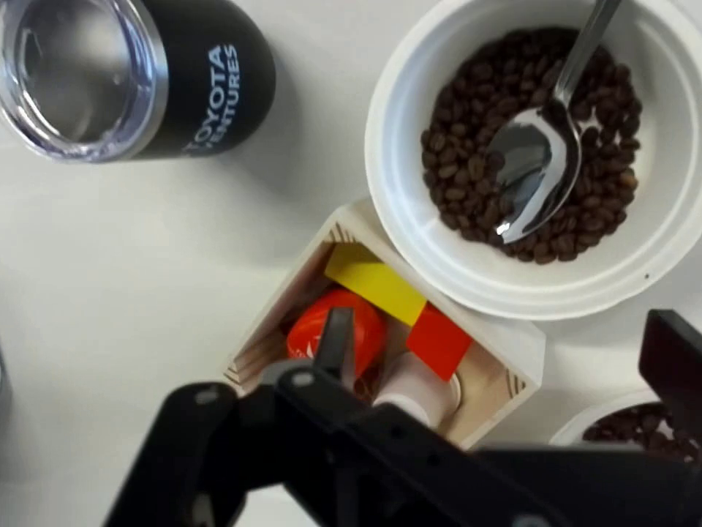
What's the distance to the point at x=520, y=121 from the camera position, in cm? 24.4 cm.
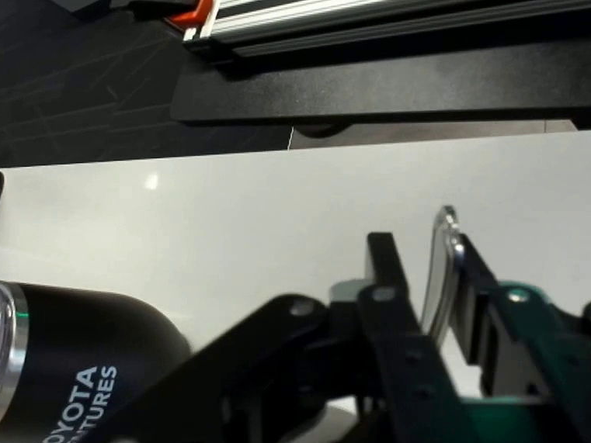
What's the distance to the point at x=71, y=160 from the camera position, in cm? 272.9 cm.
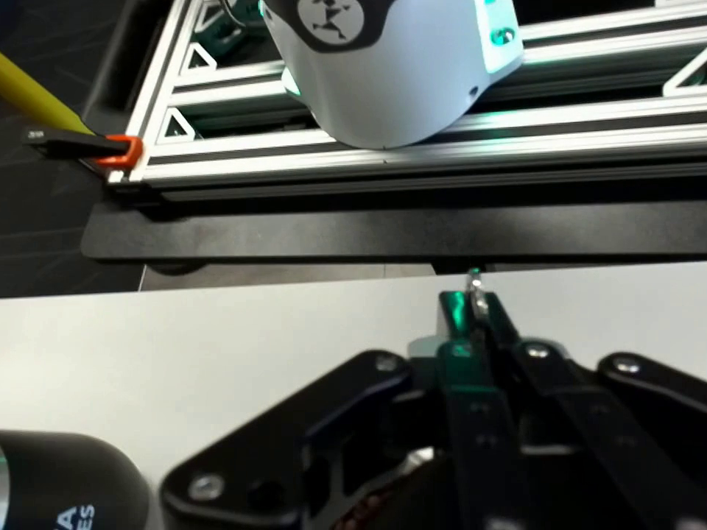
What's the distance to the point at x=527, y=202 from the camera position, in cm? 37.7 cm.
